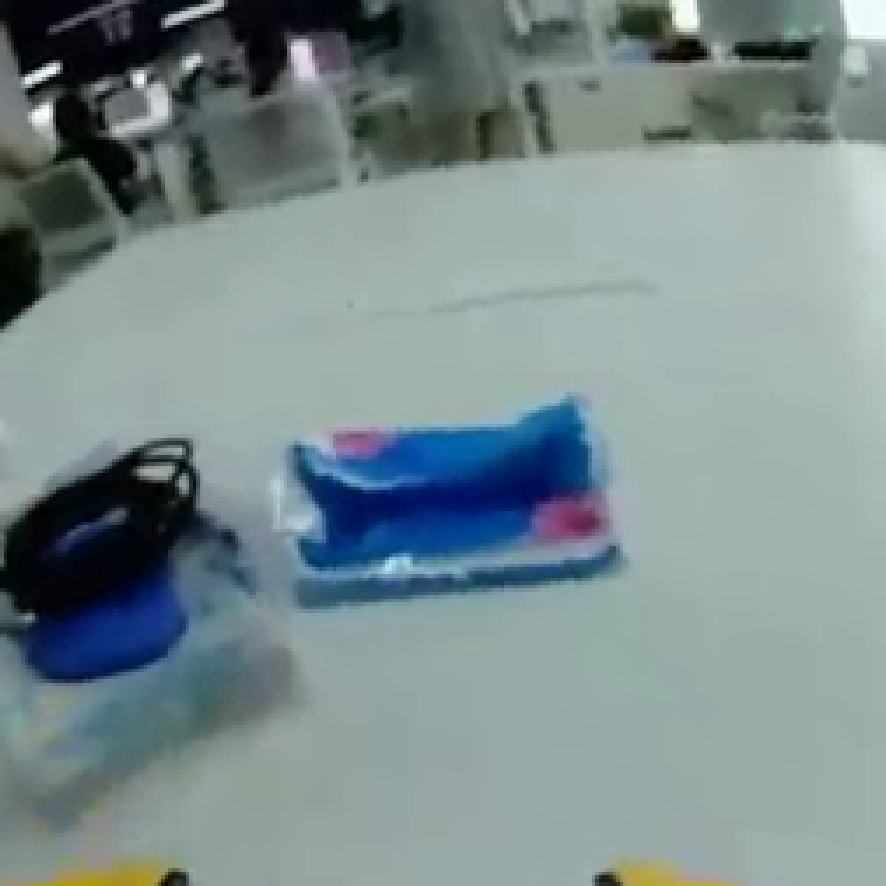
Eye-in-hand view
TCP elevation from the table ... 66 millimetres
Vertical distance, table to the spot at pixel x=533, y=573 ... 0 millimetres
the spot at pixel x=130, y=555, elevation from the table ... 22 millimetres
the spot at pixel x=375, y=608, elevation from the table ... 0 millimetres
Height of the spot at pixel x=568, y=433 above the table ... 33 millimetres
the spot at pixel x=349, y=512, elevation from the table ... 16 millimetres
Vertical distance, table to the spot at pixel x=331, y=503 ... 20 millimetres
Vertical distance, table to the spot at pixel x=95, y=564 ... 23 millimetres
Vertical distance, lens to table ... 185 millimetres
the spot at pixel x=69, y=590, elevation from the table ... 21 millimetres
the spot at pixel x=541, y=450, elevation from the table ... 26 millimetres
